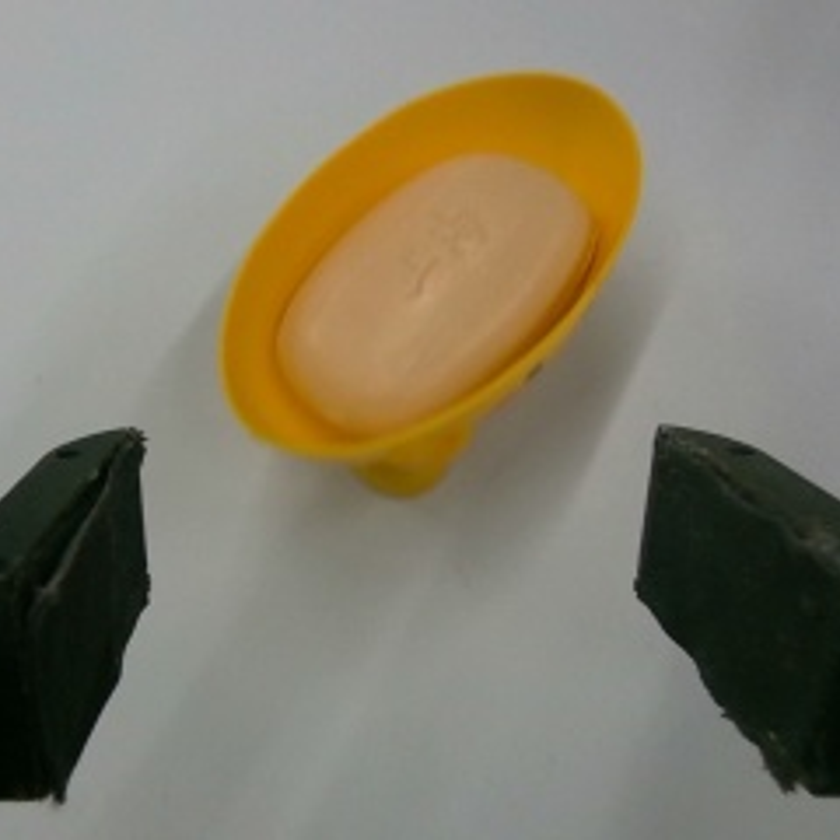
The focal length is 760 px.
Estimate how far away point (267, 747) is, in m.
0.195
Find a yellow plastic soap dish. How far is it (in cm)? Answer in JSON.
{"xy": [540, 117], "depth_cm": 21.4}
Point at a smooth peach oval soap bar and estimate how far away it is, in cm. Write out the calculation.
Location: (432, 292)
Edges: (315, 410), (550, 175)
Apparent size = √((550 - 315)² + (410 - 175)²) = 332 px
Actual size ≈ 9.1 cm
Distance = focal length × actual size / apparent size = 760 × 9.1 / 332 = 20.8 cm
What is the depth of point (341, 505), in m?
0.222
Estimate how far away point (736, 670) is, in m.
0.078
